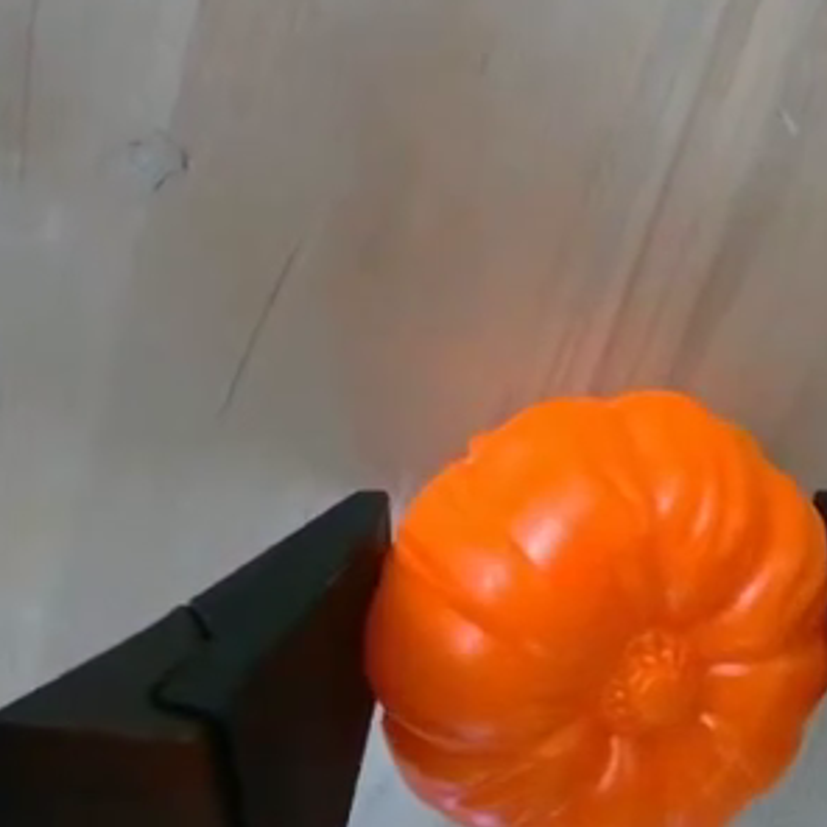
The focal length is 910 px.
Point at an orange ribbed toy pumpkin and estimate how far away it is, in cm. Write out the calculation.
Location: (604, 643)
Edges: (403, 521), (802, 728)
Size in pixels = sqrt((802 - 403)^2 + (728 - 521)^2) = 449 px
True size: about 4.8 cm
Distance from the camera = focal length * true size / size in pixels = 910 * 4.8 / 449 = 9.7 cm
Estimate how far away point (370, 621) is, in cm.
9.5
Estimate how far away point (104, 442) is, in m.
0.117
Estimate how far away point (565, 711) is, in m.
0.092
